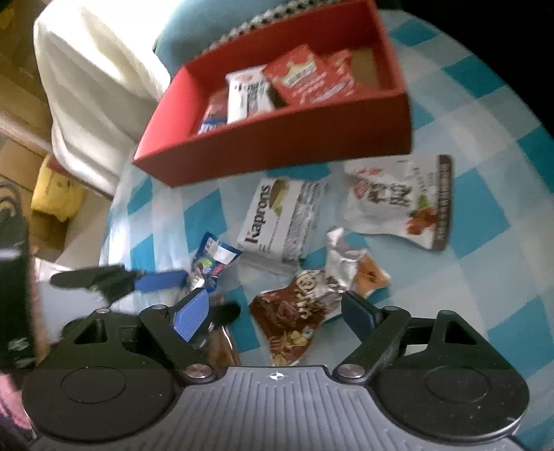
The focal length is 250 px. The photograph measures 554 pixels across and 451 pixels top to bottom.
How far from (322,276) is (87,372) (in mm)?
151

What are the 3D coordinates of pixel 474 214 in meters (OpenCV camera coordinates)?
(0.147, -0.015, 0.149)

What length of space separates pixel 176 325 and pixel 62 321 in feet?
0.33

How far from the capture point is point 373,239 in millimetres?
182

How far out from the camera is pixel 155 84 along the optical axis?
0.972 feet

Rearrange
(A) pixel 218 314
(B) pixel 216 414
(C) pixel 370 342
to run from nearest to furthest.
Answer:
1. (B) pixel 216 414
2. (C) pixel 370 342
3. (A) pixel 218 314

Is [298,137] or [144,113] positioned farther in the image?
[144,113]

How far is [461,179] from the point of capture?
0.16 m

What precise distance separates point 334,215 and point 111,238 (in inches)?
13.59

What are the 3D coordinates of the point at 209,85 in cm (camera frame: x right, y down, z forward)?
(-10.2, -23.1, 34.7)

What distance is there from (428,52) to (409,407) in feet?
1.07

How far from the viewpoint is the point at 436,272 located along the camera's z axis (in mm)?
154

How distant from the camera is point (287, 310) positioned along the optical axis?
0.18 metres

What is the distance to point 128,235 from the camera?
1.097 feet

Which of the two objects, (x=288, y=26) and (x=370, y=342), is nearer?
(x=370, y=342)

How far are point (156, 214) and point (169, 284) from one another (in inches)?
4.95

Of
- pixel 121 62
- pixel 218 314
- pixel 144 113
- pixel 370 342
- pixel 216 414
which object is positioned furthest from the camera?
pixel 144 113

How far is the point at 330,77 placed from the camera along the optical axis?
21.2 centimetres

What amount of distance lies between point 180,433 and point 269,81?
293mm

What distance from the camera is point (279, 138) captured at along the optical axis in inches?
7.74

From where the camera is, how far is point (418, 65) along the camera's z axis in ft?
0.67

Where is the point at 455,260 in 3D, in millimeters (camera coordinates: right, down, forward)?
(127, 18, 149)

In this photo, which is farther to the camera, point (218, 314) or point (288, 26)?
point (288, 26)
